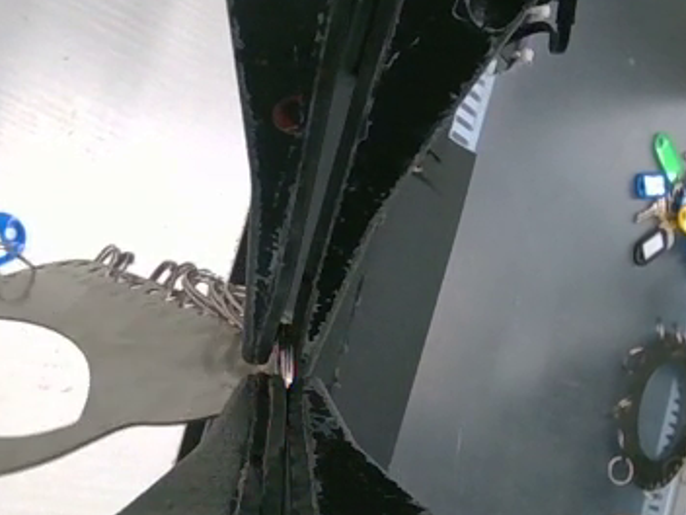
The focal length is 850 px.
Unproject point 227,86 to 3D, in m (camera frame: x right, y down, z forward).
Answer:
(-0.061, -0.088, 0.439)

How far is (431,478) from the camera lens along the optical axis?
564 mm

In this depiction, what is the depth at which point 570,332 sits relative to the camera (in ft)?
2.16

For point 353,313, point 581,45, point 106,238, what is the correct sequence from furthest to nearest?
point 581,45 → point 353,313 → point 106,238

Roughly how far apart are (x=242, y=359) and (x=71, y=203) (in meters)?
0.25

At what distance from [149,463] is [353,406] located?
0.14 metres

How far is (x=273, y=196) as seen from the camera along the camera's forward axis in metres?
0.13

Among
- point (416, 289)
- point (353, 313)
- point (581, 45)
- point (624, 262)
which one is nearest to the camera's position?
point (353, 313)

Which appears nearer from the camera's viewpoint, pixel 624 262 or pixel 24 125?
pixel 24 125

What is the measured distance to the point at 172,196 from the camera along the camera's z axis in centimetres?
42.1

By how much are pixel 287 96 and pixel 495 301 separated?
19.38 inches

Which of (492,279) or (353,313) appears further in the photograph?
(492,279)

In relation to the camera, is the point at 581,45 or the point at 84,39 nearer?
the point at 84,39

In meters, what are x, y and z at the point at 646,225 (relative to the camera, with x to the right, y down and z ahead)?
(0.252, -0.026, 0.723)

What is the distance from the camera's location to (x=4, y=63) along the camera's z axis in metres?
0.36

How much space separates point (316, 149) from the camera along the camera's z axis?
0.417 feet

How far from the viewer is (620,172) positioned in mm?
691

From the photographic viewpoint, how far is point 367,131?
0.405 feet

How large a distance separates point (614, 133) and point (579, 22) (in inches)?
3.70

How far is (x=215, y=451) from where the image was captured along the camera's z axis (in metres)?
0.10

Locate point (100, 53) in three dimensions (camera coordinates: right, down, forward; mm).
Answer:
(-113, -95, 392)

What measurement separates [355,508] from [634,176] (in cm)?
66.9
